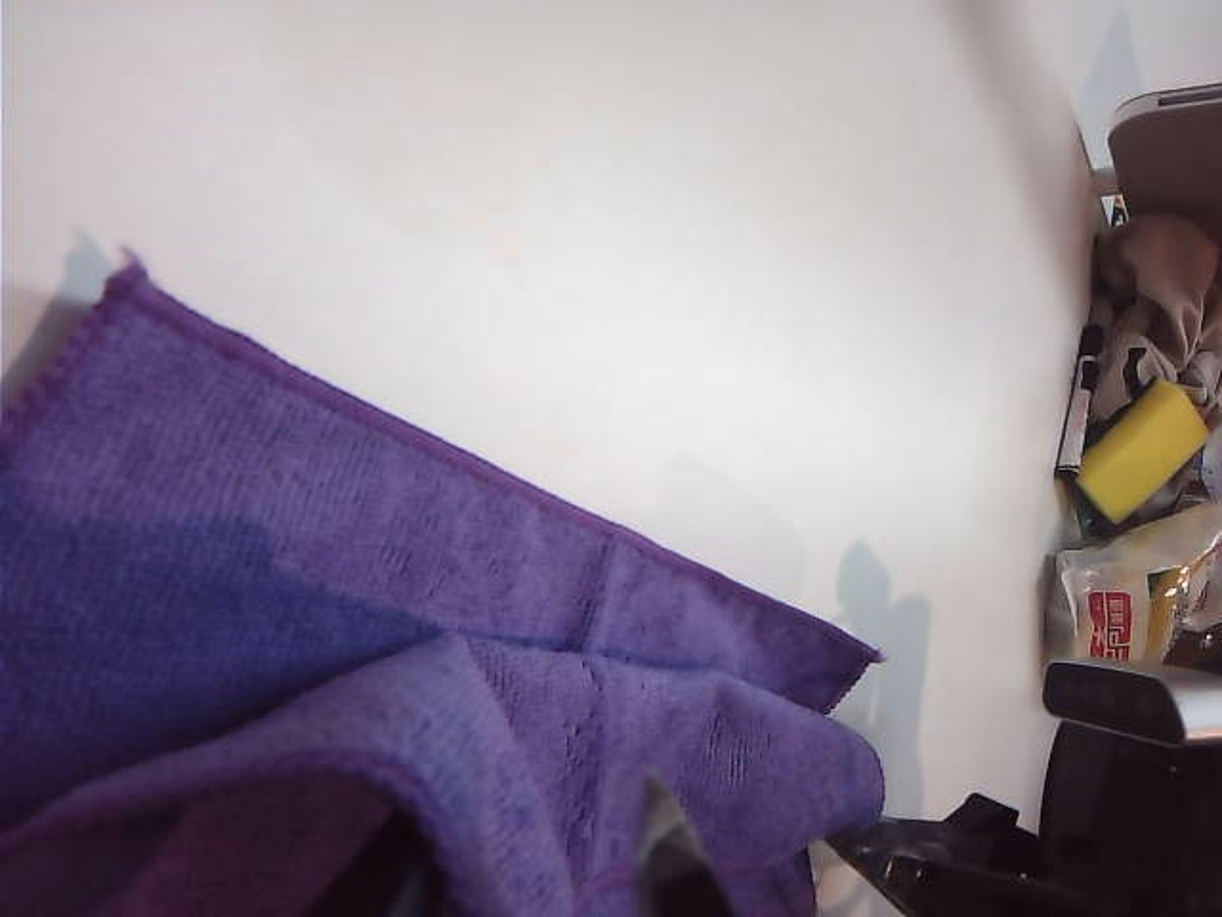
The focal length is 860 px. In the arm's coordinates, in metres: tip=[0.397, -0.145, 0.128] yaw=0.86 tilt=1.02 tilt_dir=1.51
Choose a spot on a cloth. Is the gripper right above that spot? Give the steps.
Cloth: pixel (382, 669)
Spot straight below the gripper: (177, 691)
Gap right in the image ≈ 0.033 m
Gap up in the image ≈ 0.000 m
Image right, in the arm's axes = (cos(yaw), sin(yaw)) = (cos(0.86), sin(0.86)) = (0.652, 0.758)
Image up, in the arm's axes = (-sin(yaw), cos(yaw)) = (-0.758, 0.652)
Move = gap right × image right + gap up × image up = 0.033 × (0.652, 0.758) + 0.000 × (-0.758, 0.652) = (0.022, 0.025) m
Target = tip + move = (0.397, -0.145) + (0.022, 0.025) = (0.419, -0.120) m
Length of the move = √(0.022² + 0.025²) = 0.033 m
Lined up (within 0.02 m)? 0.033 ≥ 0.02, so no
